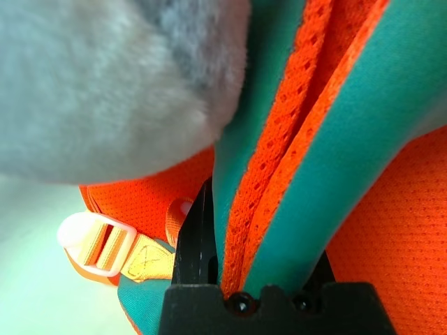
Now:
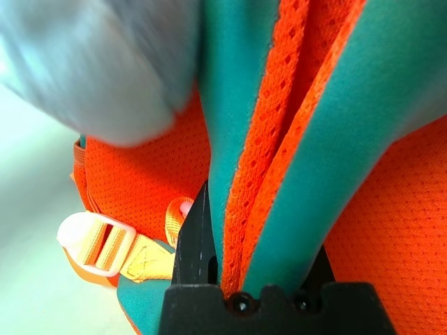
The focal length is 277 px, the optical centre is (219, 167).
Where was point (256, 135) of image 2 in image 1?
[269, 138]
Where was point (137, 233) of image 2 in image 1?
[138, 233]
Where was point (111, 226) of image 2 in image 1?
[111, 226]
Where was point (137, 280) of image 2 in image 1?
[137, 280]
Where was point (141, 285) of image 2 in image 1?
[141, 284]
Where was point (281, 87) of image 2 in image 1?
[298, 93]
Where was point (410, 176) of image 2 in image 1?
[418, 183]
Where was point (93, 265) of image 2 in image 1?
[94, 265]
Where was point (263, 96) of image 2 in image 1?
[280, 100]
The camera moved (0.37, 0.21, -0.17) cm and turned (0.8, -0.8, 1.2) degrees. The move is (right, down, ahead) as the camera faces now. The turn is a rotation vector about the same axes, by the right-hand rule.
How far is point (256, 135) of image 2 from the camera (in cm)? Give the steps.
In image 1: (269, 138)
Lens distortion: small
Without the rotation = (269, 138) rotated by (-0.8, 0.8, -1.2) degrees = (272, 141)
Parallax in x = 272 − 256 = 16 px
Pixels from centre = 272 − 219 = 53 px
Depth = (focal length × move right − pixels from centre × move ahead) ÷ parallax = (277 × 0.37 − 53 × (-0.17)) ÷ 16 = (102.49 − (-9.01)) ÷ 16 = 111.5 ÷ 16 = 7.0 cm
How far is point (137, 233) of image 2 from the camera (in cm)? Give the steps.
In image 1: (138, 233)
Lens distortion: small
Without the rotation = (138, 233) rotated by (-0.8, 0.8, -1.2) degrees = (143, 238)
Parallax in x = 143 − 137 = 6 px, too small to triangulate
Estimated depth ≈ 14.7 cm
